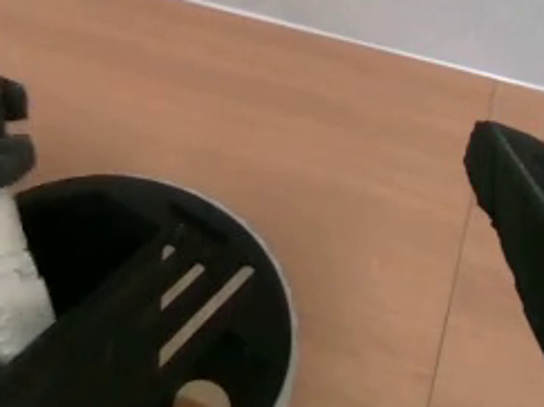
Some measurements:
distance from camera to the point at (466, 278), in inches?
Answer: about 22.7 inches
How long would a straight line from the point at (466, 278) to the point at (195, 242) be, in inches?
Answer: about 13.0 inches
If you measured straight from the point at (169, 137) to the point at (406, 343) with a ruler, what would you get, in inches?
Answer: about 10.6 inches
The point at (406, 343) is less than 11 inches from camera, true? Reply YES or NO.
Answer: NO
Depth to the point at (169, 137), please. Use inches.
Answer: about 25.8 inches
